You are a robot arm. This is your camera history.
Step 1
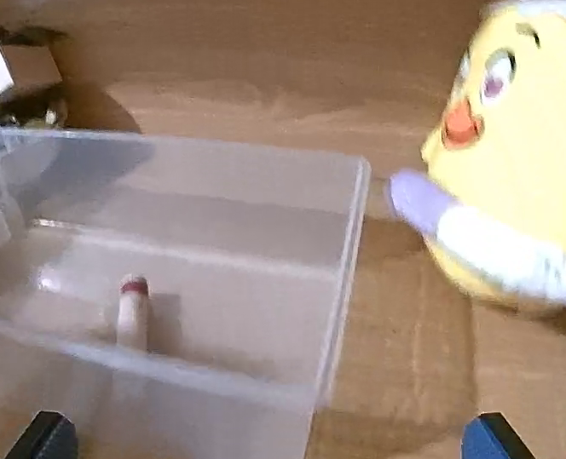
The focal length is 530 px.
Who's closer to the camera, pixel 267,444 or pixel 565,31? Pixel 267,444
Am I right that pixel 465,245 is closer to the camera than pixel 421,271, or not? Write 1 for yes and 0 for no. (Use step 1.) 1
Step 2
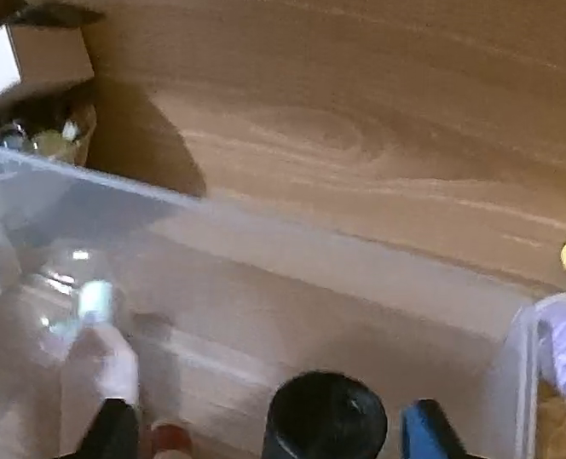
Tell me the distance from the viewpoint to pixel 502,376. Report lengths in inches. About 6.6 inches
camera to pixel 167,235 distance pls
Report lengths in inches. About 8.2 inches
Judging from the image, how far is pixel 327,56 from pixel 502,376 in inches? About 7.0 inches
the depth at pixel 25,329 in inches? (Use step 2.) About 9.2 inches
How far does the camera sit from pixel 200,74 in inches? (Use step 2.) About 11.5 inches
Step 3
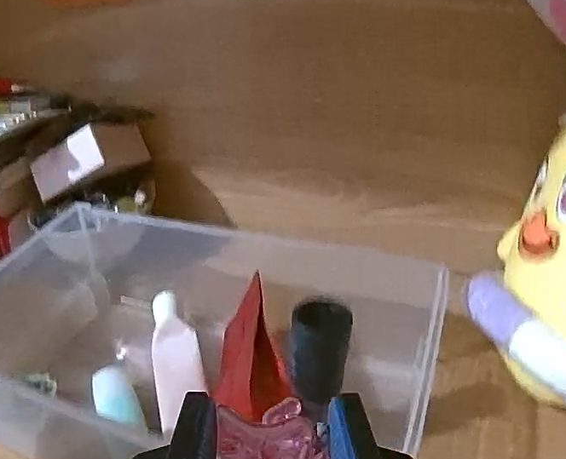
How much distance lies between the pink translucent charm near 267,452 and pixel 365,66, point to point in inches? About 11.8 inches
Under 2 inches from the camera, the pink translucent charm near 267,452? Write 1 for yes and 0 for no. 0
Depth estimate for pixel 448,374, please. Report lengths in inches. About 12.3 inches
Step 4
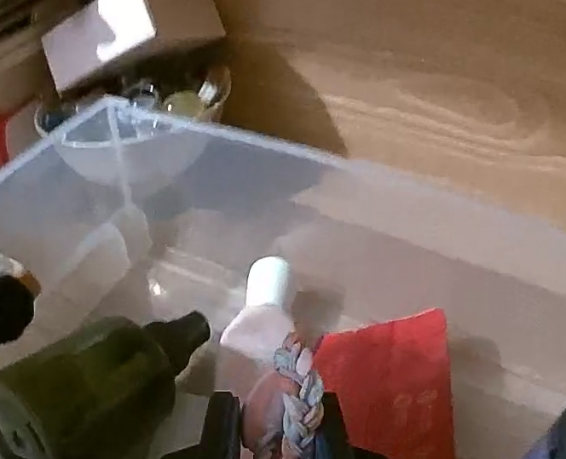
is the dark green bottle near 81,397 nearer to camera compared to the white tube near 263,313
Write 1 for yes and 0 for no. 1
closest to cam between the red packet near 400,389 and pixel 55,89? The red packet near 400,389
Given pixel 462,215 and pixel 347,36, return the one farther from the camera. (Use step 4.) Pixel 347,36
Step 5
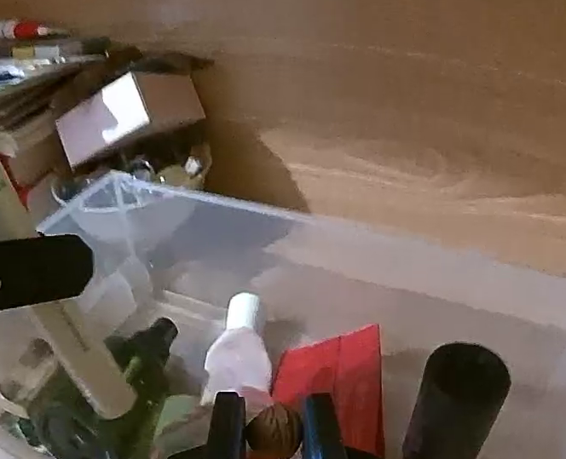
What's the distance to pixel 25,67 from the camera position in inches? About 11.1 inches
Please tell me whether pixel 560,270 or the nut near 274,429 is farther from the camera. Pixel 560,270
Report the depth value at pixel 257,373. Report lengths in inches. About 9.5 inches
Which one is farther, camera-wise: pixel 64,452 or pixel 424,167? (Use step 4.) Pixel 424,167
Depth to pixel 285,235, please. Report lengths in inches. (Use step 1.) About 12.5 inches
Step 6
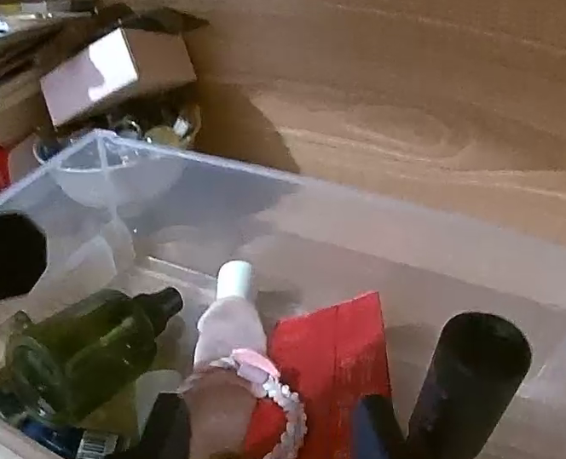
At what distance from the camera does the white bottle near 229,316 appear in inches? About 9.3 inches
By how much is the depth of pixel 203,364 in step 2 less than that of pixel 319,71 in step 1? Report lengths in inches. 5.7 inches
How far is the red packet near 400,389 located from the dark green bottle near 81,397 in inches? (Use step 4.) About 4.0 inches
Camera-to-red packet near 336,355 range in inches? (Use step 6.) About 8.2 inches
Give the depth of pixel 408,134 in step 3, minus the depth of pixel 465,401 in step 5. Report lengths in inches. 9.5 inches
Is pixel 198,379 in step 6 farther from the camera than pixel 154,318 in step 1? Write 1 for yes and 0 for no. 0
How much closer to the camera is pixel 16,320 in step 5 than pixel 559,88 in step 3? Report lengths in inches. 3.6 inches
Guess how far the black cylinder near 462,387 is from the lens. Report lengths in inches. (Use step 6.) About 4.9 inches
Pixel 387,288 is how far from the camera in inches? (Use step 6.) About 9.5 inches
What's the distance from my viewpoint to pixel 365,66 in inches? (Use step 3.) About 14.2 inches
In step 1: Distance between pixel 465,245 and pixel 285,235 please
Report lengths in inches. About 4.8 inches
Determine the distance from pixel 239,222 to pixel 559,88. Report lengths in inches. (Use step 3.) About 11.0 inches
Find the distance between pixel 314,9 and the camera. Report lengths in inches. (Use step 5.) About 11.9 inches
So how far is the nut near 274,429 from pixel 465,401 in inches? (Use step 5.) About 2.1 inches
